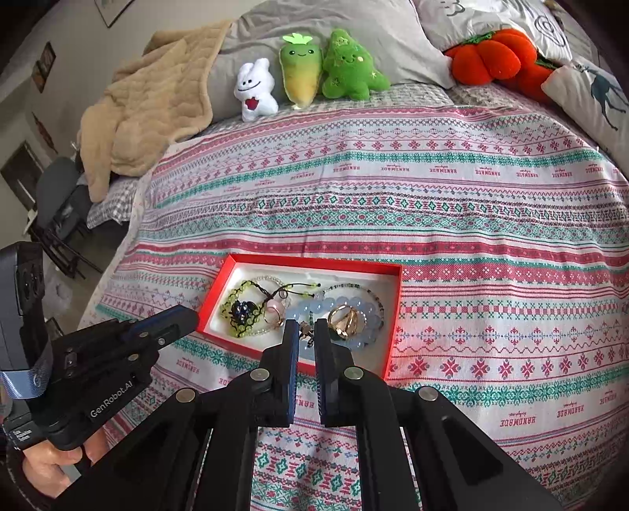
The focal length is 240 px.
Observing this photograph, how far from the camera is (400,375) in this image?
18.2cm

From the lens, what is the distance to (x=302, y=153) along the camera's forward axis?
385mm

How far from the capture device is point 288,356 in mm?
87

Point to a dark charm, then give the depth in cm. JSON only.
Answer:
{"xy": [240, 310], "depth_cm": 21.4}

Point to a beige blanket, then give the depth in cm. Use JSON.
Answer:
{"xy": [149, 105], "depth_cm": 65.5}

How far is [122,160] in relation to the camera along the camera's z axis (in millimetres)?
755

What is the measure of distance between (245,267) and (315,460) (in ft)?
0.68

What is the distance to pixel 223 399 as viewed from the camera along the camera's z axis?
63 millimetres

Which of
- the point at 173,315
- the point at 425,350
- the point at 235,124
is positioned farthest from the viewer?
the point at 235,124

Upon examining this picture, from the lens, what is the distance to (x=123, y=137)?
0.70m

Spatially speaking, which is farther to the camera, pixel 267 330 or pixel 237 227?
pixel 237 227

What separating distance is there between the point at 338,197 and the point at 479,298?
20.8 centimetres

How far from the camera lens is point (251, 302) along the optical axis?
8.59 inches

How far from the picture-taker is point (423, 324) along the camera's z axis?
20.2 centimetres

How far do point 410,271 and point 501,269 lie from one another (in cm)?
10.2

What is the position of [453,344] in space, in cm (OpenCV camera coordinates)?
(12.9, 7.0, 17.8)

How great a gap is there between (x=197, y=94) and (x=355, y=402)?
2.974 feet

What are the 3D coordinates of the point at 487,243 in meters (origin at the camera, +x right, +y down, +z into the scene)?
(0.196, -0.025, 0.209)

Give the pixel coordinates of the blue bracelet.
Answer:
[369,314]

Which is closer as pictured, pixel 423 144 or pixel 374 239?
pixel 374 239
